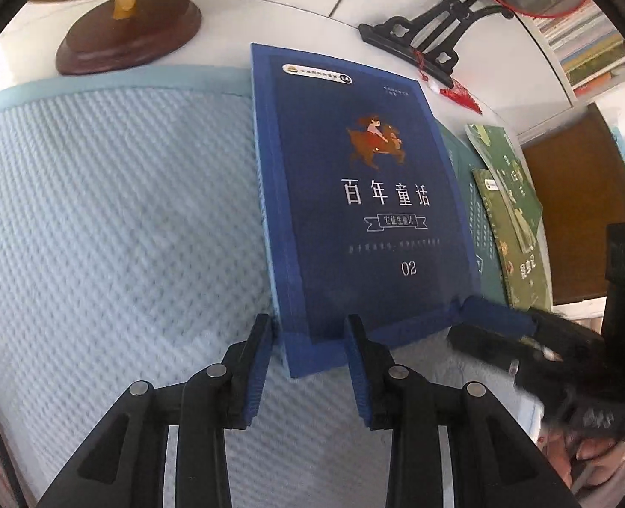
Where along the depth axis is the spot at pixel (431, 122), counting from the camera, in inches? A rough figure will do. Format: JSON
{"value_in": 7}
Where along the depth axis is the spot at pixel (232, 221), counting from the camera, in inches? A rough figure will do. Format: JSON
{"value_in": 5}
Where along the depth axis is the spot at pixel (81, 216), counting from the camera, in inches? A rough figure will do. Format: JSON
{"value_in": 4}
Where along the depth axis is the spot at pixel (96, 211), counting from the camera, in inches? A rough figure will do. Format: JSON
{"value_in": 4}
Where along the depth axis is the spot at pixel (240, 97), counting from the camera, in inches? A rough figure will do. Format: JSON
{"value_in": 5}
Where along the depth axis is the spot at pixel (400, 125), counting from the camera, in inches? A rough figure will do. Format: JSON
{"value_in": 7}
